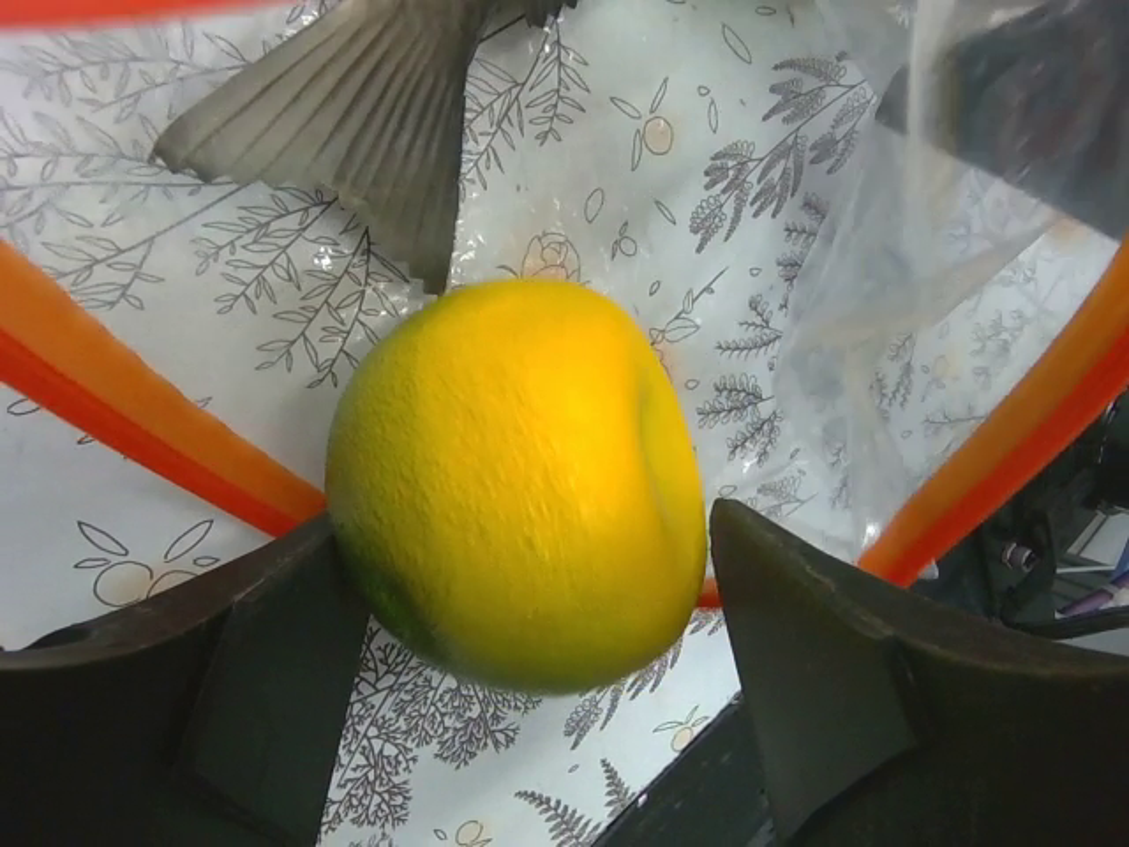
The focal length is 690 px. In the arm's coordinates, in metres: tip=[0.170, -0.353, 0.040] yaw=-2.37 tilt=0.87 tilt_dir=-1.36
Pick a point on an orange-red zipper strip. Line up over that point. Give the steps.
Orange-red zipper strip: at (133, 433)
Spot straight below the gripper: (544, 513)
Error right in the picture ≈ -0.075 m
Error up in the picture ≈ 0.022 m
Picture right, in the arm's axes = (cos(yaw), sin(yaw)) = (cos(-2.37), sin(-2.37)) = (-0.717, -0.697)
Picture up, in the arm's axes = (-sin(yaw), cos(yaw)) = (0.697, -0.717)
Move = error right × picture right + error up × picture up = -0.075 × (-0.717, -0.697) + 0.022 × (0.697, -0.717) = (0.069, 0.037) m
New position = tip + move = (0.170, -0.353) + (0.069, 0.037) = (0.239, -0.316) m
Length of the move = √(0.069² + 0.037²) = 0.078 m
Lined up to begin with (within 0.02 m)? 0.078 ≥ 0.02, so no
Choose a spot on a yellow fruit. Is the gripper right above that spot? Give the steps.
Yellow fruit: at (521, 477)
Spot straight below the gripper: (544, 513)
Error right in the picture ≈ -0.025 m
Error up in the picture ≈ 0.019 m
Picture right, in the arm's axes = (cos(yaw), sin(yaw)) = (cos(-2.37), sin(-2.37)) = (-0.717, -0.697)
Picture up, in the arm's axes = (-sin(yaw), cos(yaw)) = (0.697, -0.717)
Move = error right × picture right + error up × picture up = -0.025 × (-0.717, -0.697) + 0.019 × (0.697, -0.717) = (0.031, 0.004) m
New position = tip + move = (0.170, -0.353) + (0.031, 0.004) = (0.201, -0.349) m
Length of the move = √(0.031² + 0.004²) = 0.031 m
Lined up (within 0.02 m)? 0.031 ≥ 0.02, so no
